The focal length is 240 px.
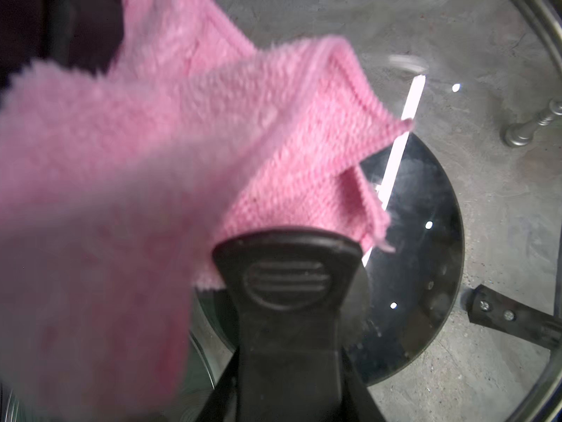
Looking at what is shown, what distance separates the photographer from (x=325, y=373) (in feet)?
0.221

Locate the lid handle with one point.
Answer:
(287, 285)

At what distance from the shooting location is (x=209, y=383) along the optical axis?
29.4 cm

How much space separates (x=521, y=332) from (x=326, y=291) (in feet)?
0.768

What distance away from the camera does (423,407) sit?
0.916 feet

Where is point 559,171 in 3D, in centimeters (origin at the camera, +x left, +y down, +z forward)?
(-35.6, -4.7, 28.7)

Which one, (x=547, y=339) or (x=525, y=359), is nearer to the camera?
(x=547, y=339)

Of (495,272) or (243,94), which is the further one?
(495,272)

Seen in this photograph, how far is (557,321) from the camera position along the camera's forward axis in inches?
7.02

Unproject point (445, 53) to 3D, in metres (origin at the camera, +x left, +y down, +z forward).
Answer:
(-0.247, -0.221, 0.346)

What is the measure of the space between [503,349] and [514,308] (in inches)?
5.14

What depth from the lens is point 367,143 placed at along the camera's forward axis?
0.072 meters

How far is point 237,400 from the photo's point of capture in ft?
0.221

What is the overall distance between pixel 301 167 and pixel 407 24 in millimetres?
441

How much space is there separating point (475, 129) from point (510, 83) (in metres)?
0.078

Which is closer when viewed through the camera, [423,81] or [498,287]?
[498,287]

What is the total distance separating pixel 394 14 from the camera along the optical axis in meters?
0.376

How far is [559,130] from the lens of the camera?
0.964ft
